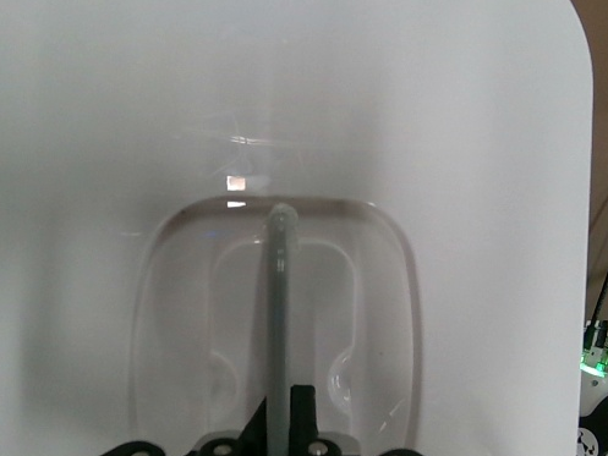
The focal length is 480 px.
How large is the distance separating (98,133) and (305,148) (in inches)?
3.32

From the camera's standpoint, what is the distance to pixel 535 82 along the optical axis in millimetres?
220

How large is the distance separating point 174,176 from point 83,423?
10.5 cm

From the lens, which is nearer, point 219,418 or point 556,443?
point 219,418

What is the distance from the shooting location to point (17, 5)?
0.181 m

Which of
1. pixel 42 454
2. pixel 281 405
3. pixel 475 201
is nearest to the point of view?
pixel 281 405

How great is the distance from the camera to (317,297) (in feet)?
0.696

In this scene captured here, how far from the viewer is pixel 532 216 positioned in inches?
8.82

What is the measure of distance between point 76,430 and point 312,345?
0.100 metres

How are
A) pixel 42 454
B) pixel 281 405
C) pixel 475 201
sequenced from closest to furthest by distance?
pixel 281 405, pixel 42 454, pixel 475 201

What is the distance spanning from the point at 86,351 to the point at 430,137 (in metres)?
0.173

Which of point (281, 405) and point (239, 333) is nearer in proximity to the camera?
point (281, 405)

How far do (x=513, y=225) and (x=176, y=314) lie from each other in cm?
15.9

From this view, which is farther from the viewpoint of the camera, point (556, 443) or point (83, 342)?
point (556, 443)

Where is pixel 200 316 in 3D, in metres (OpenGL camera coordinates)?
(-0.043, -0.036, -0.197)

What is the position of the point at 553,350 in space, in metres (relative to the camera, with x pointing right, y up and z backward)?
(0.125, -0.061, -0.231)

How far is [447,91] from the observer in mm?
218

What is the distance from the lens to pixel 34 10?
183mm

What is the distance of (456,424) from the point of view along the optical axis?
0.226m

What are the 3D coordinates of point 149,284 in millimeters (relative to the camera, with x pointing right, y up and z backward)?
(-63, -23, -196)

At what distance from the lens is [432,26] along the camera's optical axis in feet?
0.703

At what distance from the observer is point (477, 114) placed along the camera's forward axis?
220 mm

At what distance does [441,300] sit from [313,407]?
0.345ft
